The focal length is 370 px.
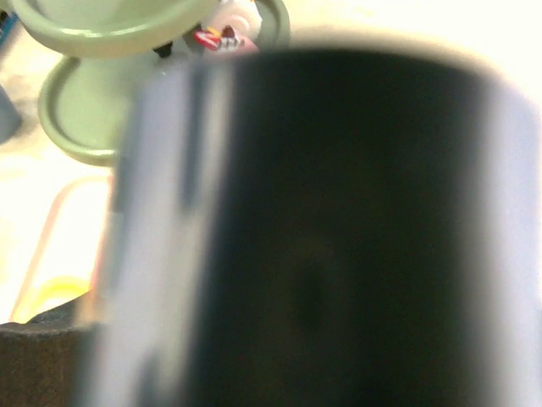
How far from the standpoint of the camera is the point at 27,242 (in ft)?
1.014

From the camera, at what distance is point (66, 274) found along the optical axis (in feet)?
0.971

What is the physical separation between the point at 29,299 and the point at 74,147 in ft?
0.463

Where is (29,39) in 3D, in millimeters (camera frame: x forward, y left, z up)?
(416, 288, 195)

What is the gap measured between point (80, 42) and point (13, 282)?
210mm

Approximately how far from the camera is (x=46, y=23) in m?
0.210

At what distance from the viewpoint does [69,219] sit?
0.318 m

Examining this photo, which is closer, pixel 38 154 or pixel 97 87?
pixel 38 154

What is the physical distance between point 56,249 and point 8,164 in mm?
113

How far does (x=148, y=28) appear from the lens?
21.4cm

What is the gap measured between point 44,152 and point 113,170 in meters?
0.080

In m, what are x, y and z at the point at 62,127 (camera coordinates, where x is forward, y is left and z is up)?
(0.352, 0.208, 0.076)

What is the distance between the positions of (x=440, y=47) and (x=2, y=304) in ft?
1.564

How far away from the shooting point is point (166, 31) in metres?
0.222

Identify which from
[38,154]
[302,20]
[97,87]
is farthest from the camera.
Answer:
[302,20]

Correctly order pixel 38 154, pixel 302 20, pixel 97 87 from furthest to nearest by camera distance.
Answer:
pixel 302 20, pixel 97 87, pixel 38 154

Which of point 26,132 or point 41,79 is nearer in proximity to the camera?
point 26,132

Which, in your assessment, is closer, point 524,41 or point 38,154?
point 38,154

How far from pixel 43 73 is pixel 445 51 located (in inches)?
16.96

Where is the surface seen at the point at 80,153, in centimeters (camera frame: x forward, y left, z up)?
(33.4, 17.9, 4.7)

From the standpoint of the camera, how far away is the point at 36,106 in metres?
0.373

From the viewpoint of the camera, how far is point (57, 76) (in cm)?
37.3

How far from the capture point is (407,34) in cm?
39.9
